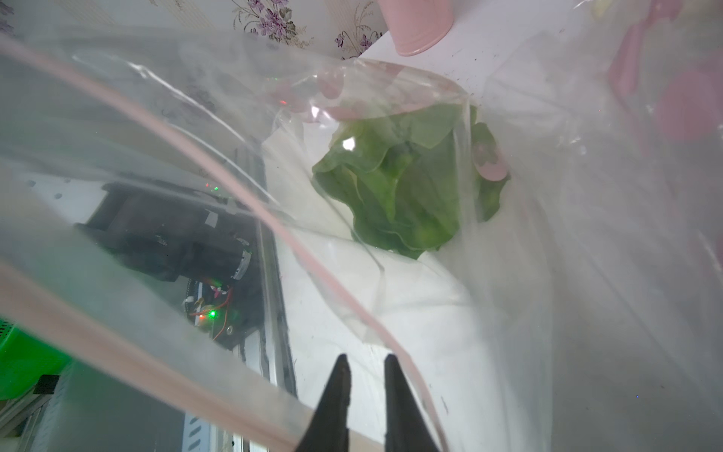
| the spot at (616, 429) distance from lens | 12.9 centimetres |
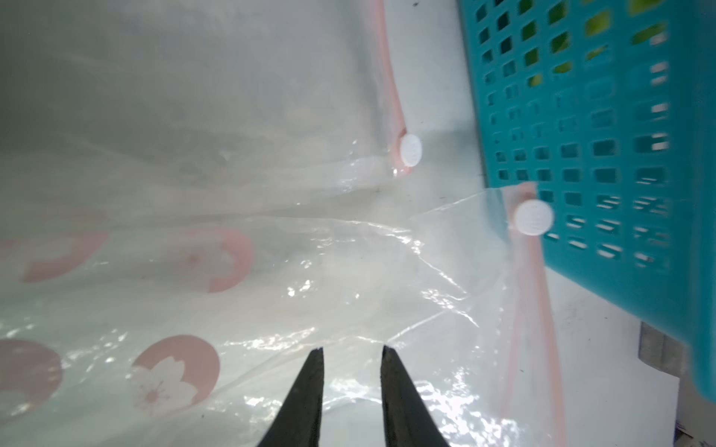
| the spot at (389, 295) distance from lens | 15.5 centimetres |
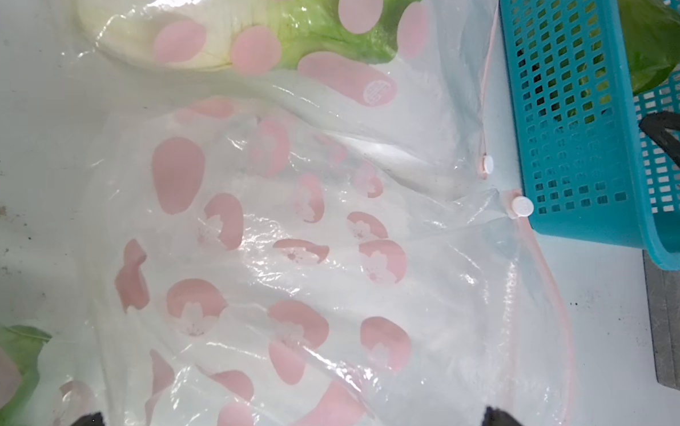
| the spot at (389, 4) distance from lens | 20.2 centimetres |
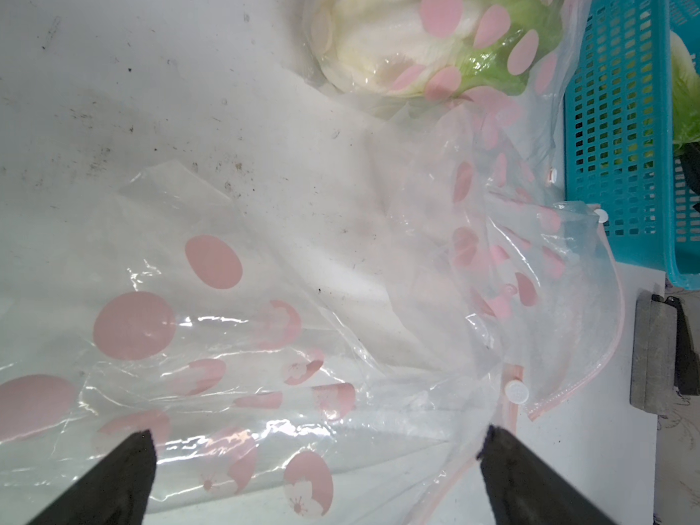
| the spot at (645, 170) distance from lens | 37.7 centimetres |
